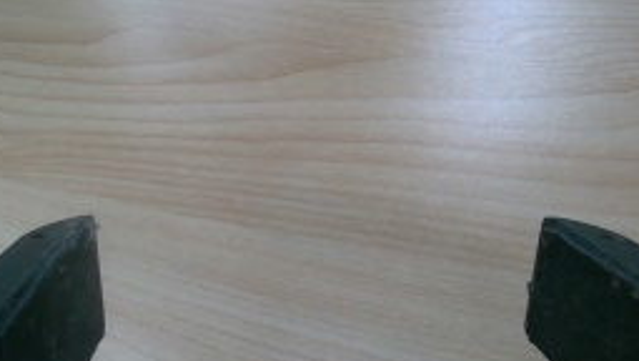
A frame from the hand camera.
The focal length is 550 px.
Q1. The spot at pixel [279, 282] — depth? A rough figure will do.
A1. 14 cm

Q2. The spot at pixel [146, 272] — depth? A rough figure will do.
A2. 14 cm

Q3. The spot at pixel [482, 126] — depth? A rough figure will do.
A3. 17 cm

Q4. The spot at pixel [146, 169] — depth? A rough figure will do.
A4. 17 cm

Q5. The spot at pixel [392, 131] — depth? A rough figure will do.
A5. 17 cm

Q6. The spot at pixel [427, 149] — depth? A rough figure will do.
A6. 17 cm

Q7. Let me check the distance from the spot at pixel [407, 229] to the spot at pixel [392, 131]. A rough figure will do.
A7. 4 cm

Q8. What's the range from the camera to the spot at pixel [407, 229]? A rough figure will do.
A8. 15 cm

